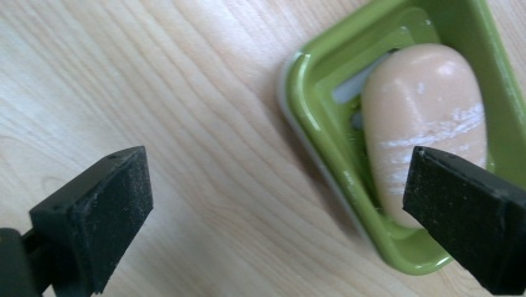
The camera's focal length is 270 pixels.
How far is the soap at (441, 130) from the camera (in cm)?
12.4
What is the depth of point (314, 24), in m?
0.14
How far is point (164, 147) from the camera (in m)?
0.14
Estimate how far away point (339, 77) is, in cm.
13.8
